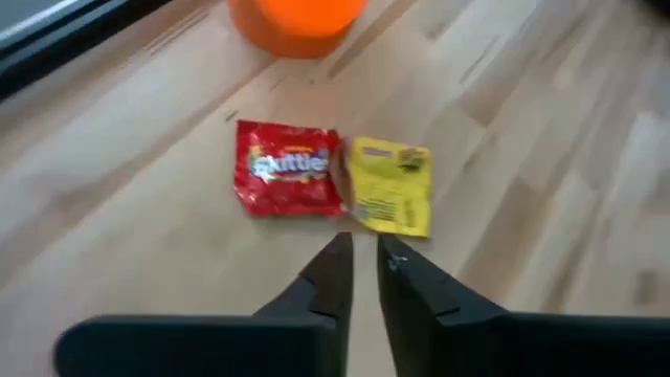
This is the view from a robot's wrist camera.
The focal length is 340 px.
Q: Suppose something hits the red candy packet at x=285, y=186 on the side opposite the yellow packet at x=389, y=168. Does the red candy packet at x=285, y=186 move right or left in the image?
A: right
Q: If an outpainting tool extended the scene outward past the yellow packet at x=389, y=168, away from the red candy packet at x=285, y=186, which border would grow, right or left?
A: right
